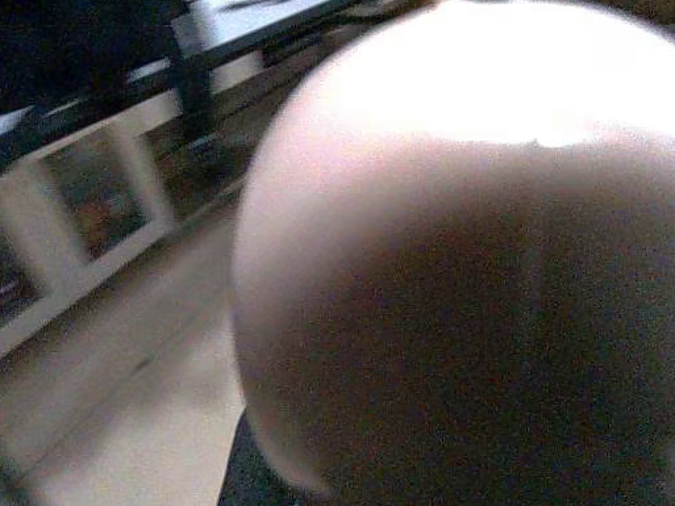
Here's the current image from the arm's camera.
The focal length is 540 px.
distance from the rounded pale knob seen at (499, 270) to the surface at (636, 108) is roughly 2.9 cm
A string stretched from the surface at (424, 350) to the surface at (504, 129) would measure 3.0 cm.
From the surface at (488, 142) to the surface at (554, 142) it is 0.8 cm.
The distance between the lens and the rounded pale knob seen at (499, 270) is 6.4 cm.
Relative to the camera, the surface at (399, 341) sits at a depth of 6.8 cm.
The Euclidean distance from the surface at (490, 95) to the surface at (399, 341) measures 3.5 cm.
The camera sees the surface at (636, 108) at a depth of 6.9 cm.
